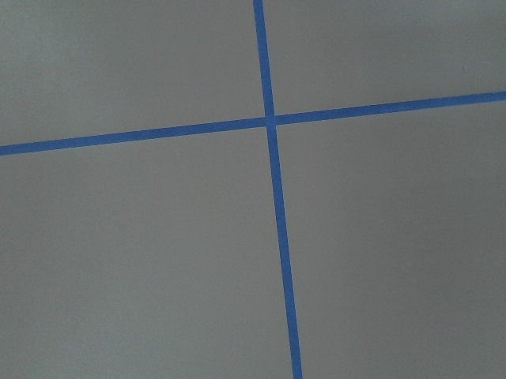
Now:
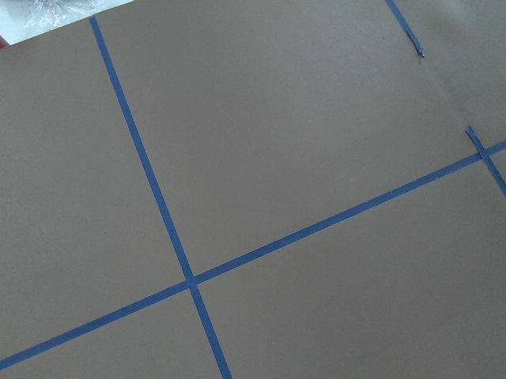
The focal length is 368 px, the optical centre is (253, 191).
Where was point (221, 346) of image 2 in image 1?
[283, 195]
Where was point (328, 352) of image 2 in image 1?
[392, 236]
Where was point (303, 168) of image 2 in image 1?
[435, 30]
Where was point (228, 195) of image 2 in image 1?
[338, 35]
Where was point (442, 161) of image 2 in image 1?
out of view
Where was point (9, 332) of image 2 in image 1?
[66, 114]
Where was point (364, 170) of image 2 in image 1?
[505, 55]
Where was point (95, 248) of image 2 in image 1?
[174, 51]
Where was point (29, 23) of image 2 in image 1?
out of view
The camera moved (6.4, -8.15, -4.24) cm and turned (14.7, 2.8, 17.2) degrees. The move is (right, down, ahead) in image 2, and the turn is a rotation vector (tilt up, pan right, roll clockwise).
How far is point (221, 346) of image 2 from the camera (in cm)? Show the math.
Match in image 1: (283, 195)
Lens distortion: small
Without the rotation = (283, 195) rotated by (-14.7, -2.8, -17.2) degrees = (280, 283)
Parallax in y = 283 - 346 = -63 px
Pixels from centre = 283 - 191 = 92 px
Depth = (focal length * move down - pixels from centre * move ahead) / parallax = (368 * (-8.15) - 92 * (-4.24)) / (-63) = (-2999.2 - (-390.08)) / (-63) = -2609.12 / (-63) = 41.4 cm
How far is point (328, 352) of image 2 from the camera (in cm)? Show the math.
Match in image 1: (392, 236)
Lens distortion: small
Without the rotation = (392, 236) rotated by (-14.7, -2.8, -17.2) degrees = (400, 290)
Parallax in x = 400 - 328 = 72 px
Pixels from centre = 400 - 253 = 147 px
Depth = (focal length * move right - pixels from centre * move ahead) / parallax = (368 * 6.4 - 147 * (-4.24)) / 72 = (2355.2 - (-623.28)) / 72 = 2978.48 / 72 = 41.4 cm
